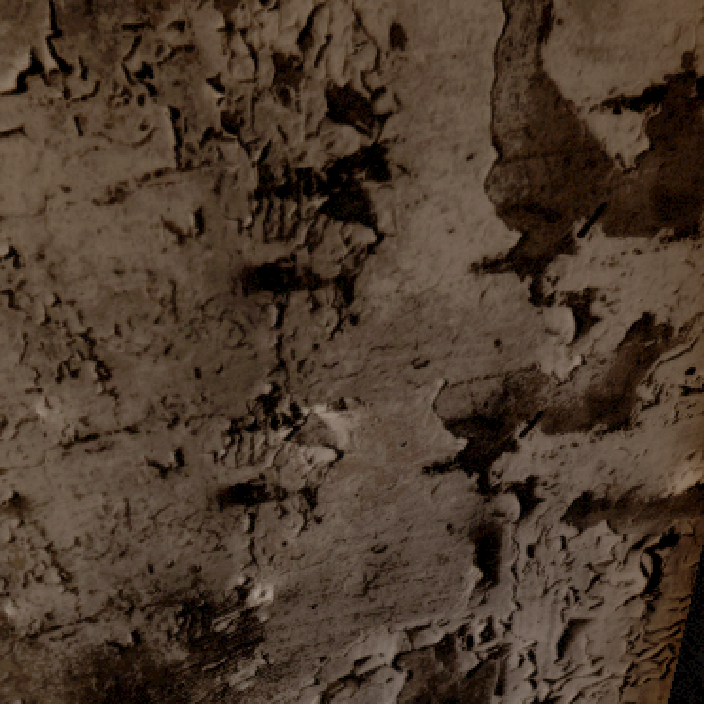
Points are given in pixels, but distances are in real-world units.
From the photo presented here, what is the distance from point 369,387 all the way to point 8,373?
0.80 m

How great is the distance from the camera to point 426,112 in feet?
4.31

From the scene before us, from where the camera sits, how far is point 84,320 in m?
1.18

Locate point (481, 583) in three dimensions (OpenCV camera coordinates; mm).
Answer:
(372, 689, 1804)

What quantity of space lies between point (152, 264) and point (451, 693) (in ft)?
5.32

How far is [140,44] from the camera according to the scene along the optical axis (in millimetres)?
1084

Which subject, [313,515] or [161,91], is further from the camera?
[313,515]

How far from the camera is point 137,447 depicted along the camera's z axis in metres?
1.30

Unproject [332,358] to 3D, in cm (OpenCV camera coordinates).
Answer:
(-5, 2, 141)

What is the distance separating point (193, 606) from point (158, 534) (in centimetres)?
24

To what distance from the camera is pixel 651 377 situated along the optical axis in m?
1.77

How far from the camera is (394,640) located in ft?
5.77

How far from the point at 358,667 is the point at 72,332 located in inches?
49.8

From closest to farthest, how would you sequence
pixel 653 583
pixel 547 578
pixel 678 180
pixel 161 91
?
pixel 161 91 < pixel 678 180 < pixel 547 578 < pixel 653 583

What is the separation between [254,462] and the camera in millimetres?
1418

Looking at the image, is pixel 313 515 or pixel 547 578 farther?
pixel 547 578

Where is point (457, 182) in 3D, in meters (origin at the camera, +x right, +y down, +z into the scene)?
(0.22, -0.36, 1.39)

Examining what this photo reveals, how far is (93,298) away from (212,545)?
673 mm

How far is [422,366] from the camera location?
4.93 ft

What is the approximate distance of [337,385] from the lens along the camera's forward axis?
1.43m

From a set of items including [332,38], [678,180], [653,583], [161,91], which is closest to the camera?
[161,91]

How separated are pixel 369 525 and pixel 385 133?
96 cm

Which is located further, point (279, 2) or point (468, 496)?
point (468, 496)
